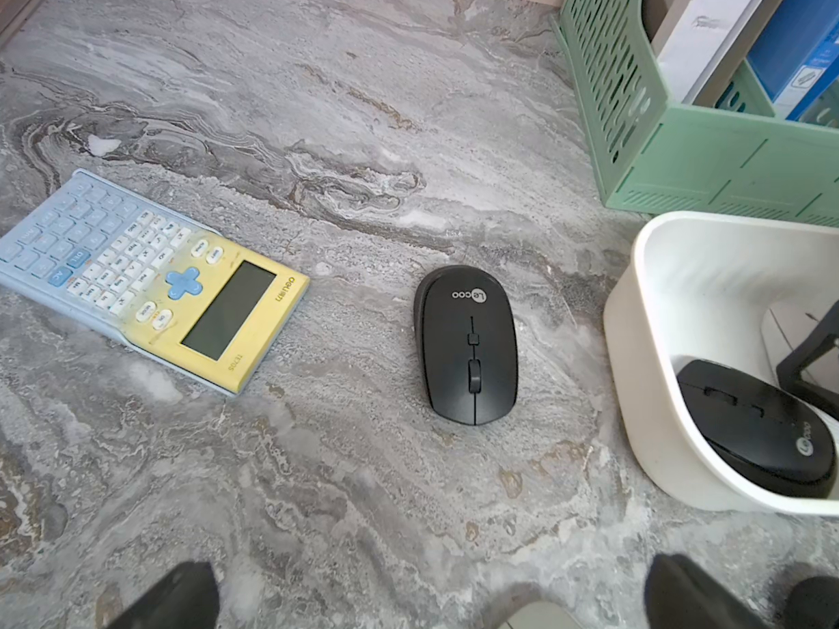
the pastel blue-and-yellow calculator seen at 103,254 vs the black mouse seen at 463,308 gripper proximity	the black mouse
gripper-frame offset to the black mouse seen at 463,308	right: 0.018 m, then down: 0.029 m, then forward: 0.175 m
